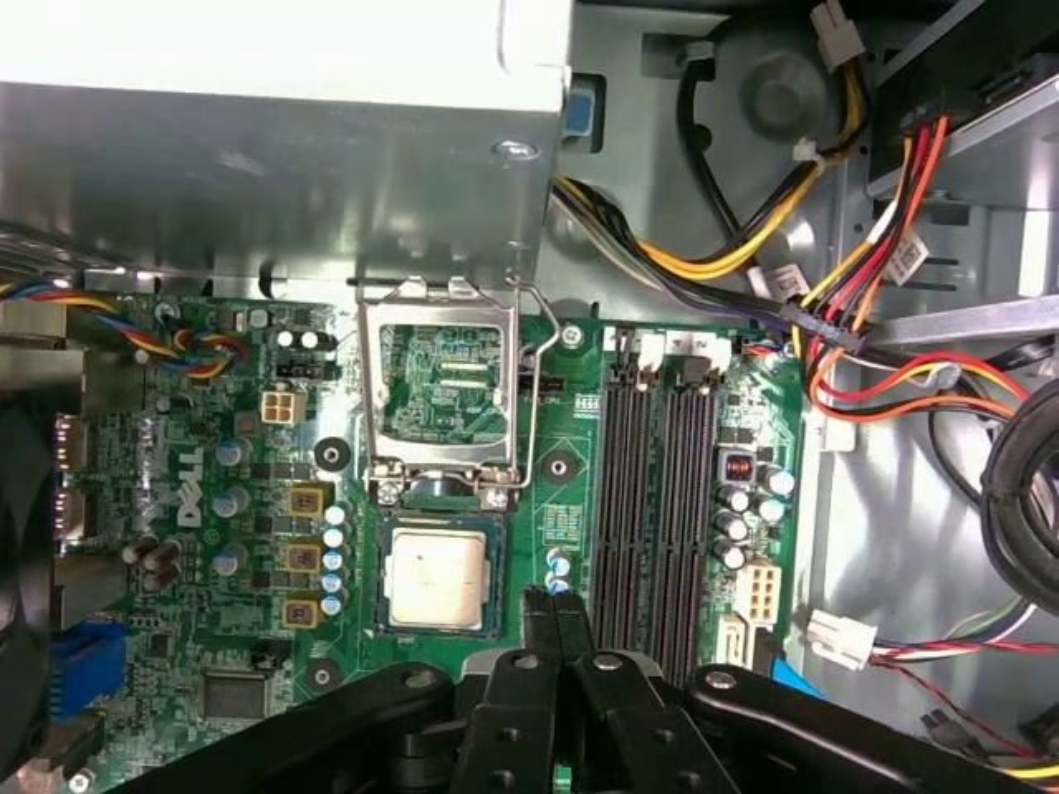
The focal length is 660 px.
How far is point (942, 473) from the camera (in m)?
0.234
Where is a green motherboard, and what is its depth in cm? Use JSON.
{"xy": [267, 599], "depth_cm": 21.7}
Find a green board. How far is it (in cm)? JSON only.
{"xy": [196, 629], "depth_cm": 21.7}
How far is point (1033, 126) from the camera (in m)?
0.157
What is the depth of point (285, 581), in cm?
21.6
